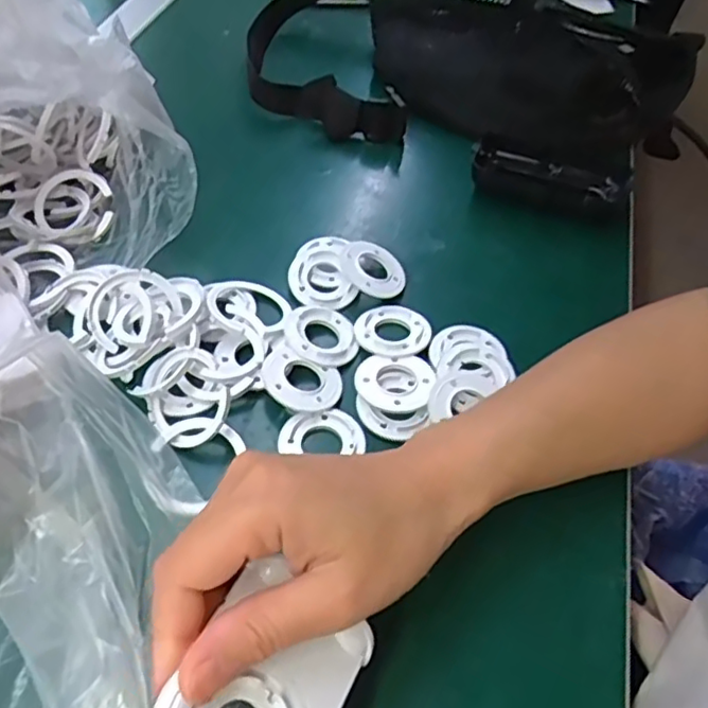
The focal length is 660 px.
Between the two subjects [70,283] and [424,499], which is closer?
[424,499]

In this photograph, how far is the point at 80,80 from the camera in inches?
14.16

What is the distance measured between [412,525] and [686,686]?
186 mm

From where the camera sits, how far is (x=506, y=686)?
0.28m

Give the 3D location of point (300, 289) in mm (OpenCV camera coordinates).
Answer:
(-33, -40, 407)

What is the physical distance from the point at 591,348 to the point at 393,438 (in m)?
0.11

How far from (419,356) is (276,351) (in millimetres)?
82

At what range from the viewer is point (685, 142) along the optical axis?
1.776 ft

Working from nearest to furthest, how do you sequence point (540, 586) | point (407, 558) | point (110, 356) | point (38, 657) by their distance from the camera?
point (407, 558) < point (38, 657) < point (540, 586) < point (110, 356)

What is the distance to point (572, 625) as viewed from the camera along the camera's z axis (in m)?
0.30

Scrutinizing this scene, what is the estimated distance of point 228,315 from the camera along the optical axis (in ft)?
1.25

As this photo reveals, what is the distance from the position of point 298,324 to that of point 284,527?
178 millimetres

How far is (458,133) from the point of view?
1.769 ft

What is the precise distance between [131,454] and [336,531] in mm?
135

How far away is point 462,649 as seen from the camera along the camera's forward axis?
0.29 meters

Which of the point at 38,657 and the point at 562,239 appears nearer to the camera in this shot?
the point at 38,657

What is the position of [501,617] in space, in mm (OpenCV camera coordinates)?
(66, 117, 296)

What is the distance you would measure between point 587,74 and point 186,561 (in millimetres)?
507

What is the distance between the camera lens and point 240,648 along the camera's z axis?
21.2cm

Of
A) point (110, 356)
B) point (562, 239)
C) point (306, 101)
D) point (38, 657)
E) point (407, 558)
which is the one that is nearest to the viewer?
point (407, 558)

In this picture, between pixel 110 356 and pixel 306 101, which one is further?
pixel 306 101

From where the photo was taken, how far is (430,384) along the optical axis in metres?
0.36

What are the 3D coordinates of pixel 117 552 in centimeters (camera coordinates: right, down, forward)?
(-10.4, 8.7, 29.0)
